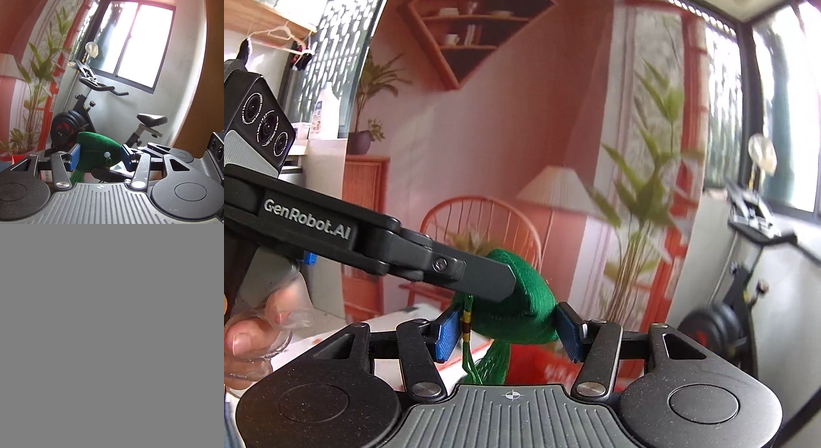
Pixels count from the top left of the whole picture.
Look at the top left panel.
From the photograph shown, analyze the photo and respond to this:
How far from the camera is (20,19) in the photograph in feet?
1.38

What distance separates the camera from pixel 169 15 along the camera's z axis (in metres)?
1.20

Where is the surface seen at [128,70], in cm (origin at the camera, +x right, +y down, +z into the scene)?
(20.2, -49.1, 147.1)

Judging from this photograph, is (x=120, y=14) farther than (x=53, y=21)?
Yes

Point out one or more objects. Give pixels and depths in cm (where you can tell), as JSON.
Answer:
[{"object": "exercise bike", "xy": [85, 117], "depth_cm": 117.3}, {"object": "tall potted plant", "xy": [37, 96], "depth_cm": 77.4}, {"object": "wooden panel", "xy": [220, 85]}, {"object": "floor lamp", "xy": [2, 67], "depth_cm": 46.4}, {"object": "green felt soft toy", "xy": [96, 147], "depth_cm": 14.4}, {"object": "window", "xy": [130, 43]}]

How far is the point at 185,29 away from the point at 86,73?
1218mm

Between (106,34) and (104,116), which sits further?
(106,34)

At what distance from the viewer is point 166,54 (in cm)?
116.5

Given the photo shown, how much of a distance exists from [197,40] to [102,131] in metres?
1.50

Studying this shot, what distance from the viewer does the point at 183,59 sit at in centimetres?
108.6

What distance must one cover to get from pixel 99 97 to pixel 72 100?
1.163ft

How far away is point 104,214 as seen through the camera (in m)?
0.04

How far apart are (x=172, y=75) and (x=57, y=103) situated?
4.183 feet

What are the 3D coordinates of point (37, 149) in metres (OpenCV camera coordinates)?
(-0.632, 0.323, 0.937)

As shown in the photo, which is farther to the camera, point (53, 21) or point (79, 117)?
point (79, 117)

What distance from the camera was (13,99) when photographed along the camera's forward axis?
0.61 metres

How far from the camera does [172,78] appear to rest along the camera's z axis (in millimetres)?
1139

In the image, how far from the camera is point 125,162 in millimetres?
119
